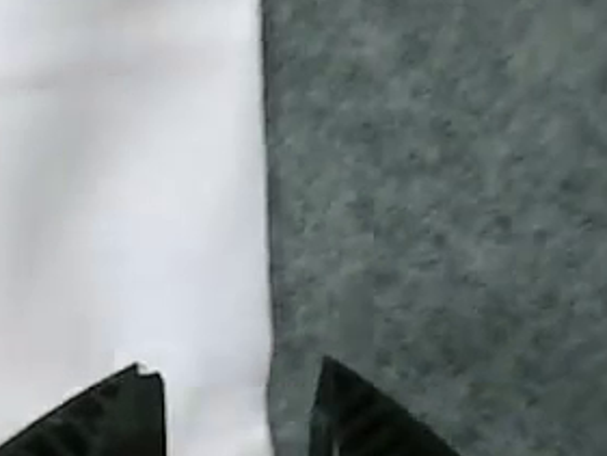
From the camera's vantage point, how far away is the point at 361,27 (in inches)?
6.90

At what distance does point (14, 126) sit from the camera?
0.533 ft

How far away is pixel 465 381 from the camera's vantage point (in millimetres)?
189

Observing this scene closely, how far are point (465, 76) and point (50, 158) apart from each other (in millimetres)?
75

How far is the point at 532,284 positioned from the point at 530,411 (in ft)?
0.083

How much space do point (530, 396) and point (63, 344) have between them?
9.0cm

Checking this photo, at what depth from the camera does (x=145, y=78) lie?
16.7cm

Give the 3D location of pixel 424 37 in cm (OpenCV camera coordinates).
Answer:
(2.1, -3.4, 17.8)

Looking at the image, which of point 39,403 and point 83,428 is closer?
point 83,428

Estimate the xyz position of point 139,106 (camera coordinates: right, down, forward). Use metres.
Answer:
(-0.028, -0.021, 0.167)

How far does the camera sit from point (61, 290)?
0.168 metres

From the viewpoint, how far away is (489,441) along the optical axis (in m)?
0.192

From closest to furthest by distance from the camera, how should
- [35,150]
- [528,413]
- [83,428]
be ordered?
[83,428] → [35,150] → [528,413]

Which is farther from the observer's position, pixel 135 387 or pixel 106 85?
pixel 106 85

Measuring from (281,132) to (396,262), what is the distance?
0.106 ft

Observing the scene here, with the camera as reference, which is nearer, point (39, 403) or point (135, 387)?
point (135, 387)

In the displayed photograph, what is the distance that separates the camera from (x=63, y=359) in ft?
0.555

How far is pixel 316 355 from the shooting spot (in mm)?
181

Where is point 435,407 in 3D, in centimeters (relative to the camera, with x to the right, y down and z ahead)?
(2.5, 3.4, 18.8)

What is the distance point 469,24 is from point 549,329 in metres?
0.059

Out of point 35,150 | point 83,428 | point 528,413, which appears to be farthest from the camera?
point 528,413

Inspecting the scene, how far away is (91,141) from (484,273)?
7.7 centimetres

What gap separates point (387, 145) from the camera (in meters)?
0.179
